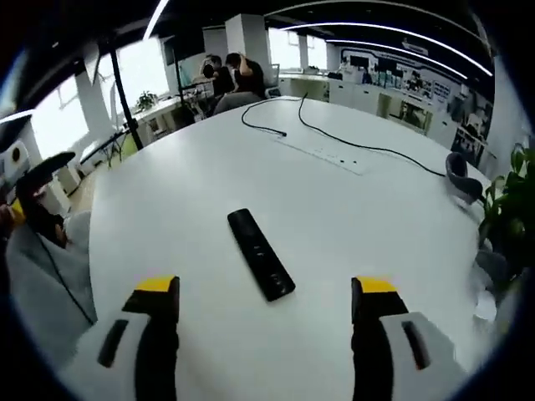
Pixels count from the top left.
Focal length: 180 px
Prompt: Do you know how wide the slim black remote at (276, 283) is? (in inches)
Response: 1.4

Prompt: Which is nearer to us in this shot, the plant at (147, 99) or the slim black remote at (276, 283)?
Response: slim black remote

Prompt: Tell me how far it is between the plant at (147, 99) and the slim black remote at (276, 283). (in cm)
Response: 339.9

